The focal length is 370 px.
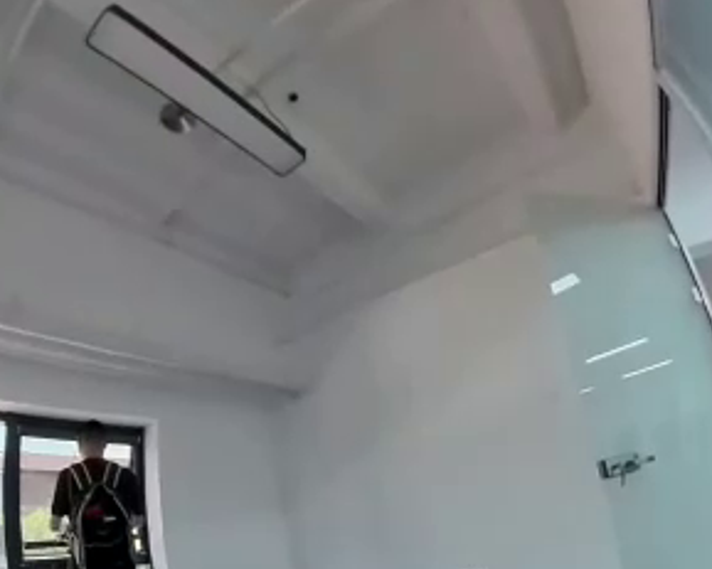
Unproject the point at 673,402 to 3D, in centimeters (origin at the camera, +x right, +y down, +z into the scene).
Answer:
(128.0, 42.2, 109.1)

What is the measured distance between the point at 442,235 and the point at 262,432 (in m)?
2.12

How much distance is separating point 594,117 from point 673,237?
4.163ft

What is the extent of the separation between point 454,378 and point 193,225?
233.1 cm

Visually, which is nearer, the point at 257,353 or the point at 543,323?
the point at 543,323

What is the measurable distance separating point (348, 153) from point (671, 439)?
106.12 inches

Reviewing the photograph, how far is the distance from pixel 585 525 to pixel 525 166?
244.8cm

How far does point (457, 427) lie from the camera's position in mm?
2045

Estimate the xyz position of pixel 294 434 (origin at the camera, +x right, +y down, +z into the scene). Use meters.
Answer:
(-0.540, 1.170, 2.909)

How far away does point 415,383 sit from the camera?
92.69 inches

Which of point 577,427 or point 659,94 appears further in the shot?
point 577,427

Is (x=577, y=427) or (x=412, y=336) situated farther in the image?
(x=412, y=336)

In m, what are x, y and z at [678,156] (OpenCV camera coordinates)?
(1.417, -0.718, 1.347)

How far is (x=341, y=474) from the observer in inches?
97.39

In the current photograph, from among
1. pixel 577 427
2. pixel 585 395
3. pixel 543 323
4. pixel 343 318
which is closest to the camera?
pixel 585 395

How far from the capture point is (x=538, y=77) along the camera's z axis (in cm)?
226.1

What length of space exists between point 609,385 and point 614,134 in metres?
1.80

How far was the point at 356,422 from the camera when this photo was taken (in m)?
2.55

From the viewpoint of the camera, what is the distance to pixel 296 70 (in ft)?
7.25

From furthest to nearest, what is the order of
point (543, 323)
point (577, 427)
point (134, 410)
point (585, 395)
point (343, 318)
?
point (343, 318)
point (134, 410)
point (543, 323)
point (577, 427)
point (585, 395)

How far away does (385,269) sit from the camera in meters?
2.98

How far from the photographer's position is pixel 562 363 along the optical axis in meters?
1.79

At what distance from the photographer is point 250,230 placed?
3256mm
